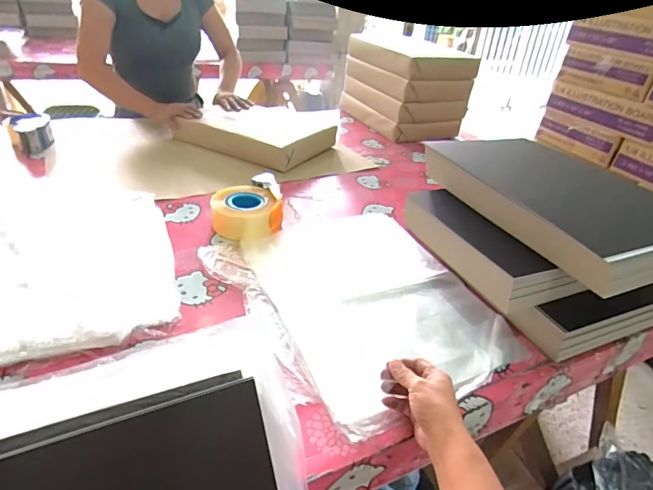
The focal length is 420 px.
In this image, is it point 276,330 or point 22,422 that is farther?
point 276,330

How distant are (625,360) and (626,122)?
1351 mm

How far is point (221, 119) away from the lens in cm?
155.6

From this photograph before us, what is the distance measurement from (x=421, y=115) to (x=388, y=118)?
0.324ft

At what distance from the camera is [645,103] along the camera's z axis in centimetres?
155.9

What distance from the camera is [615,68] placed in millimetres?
1616

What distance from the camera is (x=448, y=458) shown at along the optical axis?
15.47 inches

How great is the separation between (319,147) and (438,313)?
25.97 inches

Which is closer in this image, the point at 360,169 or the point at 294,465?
the point at 294,465

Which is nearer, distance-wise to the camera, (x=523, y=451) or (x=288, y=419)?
(x=288, y=419)

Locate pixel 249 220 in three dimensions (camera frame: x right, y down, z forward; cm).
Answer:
(-14.0, -4.5, 77.2)

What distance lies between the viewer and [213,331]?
15.51 inches

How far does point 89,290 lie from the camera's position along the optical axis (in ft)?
1.98

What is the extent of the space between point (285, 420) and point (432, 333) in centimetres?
31.6

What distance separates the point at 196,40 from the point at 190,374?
1301 mm

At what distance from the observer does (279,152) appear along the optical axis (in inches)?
40.87

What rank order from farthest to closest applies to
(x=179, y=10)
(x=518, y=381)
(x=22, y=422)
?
(x=179, y=10)
(x=518, y=381)
(x=22, y=422)

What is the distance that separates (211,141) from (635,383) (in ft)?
5.76

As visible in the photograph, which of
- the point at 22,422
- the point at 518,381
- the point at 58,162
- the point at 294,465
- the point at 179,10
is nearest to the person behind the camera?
the point at 22,422

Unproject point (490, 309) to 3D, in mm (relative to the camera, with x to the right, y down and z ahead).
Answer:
(258, 101, 667)

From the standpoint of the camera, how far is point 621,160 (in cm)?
167.6

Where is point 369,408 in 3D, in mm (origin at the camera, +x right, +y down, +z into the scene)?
(52, 194, 504)

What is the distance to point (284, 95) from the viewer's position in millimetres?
2341
